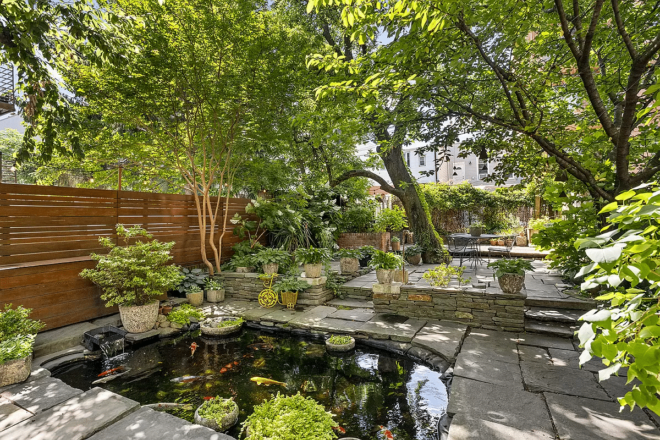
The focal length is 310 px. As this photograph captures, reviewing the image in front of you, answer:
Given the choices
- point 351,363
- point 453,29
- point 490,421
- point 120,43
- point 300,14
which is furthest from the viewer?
point 300,14

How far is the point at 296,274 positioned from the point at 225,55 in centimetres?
423

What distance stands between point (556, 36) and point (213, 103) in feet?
17.5

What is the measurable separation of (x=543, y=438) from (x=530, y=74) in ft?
12.8

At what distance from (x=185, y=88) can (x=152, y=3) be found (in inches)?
53.0

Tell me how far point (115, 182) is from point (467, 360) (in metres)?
9.59

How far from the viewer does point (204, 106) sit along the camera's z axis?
607 cm

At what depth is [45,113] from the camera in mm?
3645

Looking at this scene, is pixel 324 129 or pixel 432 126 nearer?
pixel 432 126

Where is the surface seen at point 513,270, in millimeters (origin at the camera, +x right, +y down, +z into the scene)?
(2455, 679, 4188)

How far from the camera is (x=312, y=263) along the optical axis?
19.1 feet

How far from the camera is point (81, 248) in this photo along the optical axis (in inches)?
199

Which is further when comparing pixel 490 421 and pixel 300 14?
pixel 300 14

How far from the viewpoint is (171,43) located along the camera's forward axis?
5.26 metres

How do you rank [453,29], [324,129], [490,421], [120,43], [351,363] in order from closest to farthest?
[490,421] < [453,29] < [351,363] < [120,43] < [324,129]

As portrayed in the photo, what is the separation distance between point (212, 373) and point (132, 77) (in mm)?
4862

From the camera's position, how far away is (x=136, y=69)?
5145 mm

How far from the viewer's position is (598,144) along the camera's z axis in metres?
3.43

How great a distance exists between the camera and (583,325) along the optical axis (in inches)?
35.4

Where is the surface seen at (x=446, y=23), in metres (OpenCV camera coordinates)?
(0.92, -1.54, 2.46)

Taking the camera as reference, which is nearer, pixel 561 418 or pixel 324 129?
pixel 561 418

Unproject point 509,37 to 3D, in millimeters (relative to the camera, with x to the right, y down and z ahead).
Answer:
(1802, -1835, 3148)

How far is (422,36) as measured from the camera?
3281 millimetres
